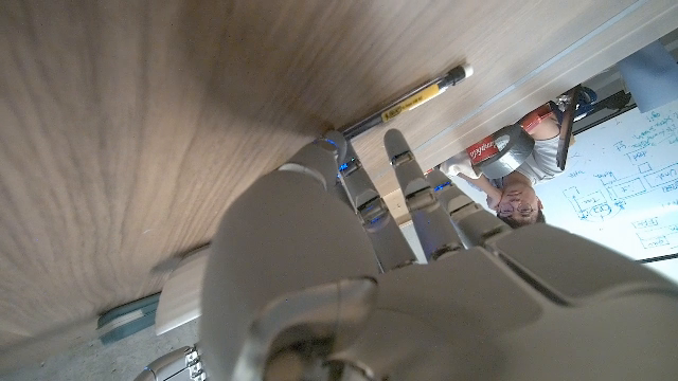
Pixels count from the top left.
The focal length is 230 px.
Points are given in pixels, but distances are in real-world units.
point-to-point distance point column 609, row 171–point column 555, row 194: 26 cm.
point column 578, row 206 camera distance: 145 cm.
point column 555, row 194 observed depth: 152 cm.
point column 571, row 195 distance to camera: 147 cm.
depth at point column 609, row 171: 136 cm.
